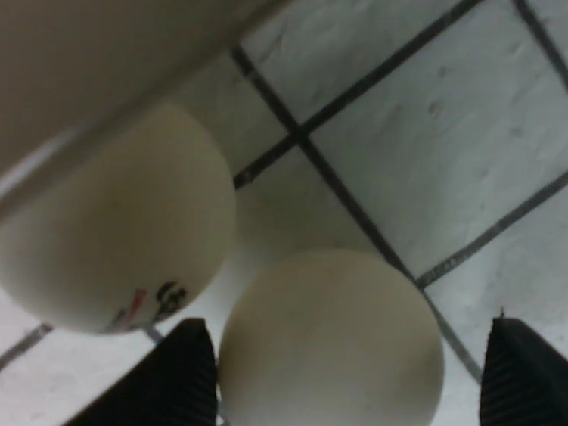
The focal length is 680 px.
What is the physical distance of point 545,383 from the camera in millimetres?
89

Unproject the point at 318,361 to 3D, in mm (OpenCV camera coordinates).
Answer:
(5, 19, 90)

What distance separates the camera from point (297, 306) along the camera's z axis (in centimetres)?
9.4

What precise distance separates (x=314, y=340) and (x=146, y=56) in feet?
0.164

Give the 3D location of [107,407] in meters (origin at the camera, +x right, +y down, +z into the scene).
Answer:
(-0.022, 0.024, 0.088)

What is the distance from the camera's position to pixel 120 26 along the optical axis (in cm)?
10.5

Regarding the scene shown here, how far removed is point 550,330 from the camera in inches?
5.22

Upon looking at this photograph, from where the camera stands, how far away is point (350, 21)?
11.7 centimetres

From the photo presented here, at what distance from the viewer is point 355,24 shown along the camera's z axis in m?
0.117

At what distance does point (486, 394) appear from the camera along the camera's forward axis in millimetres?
113

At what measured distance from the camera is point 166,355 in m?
0.101

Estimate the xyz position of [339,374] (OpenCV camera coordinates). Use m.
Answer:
(0.007, 0.021, 0.089)

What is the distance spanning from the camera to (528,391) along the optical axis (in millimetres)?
93

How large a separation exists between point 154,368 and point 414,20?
0.071 m
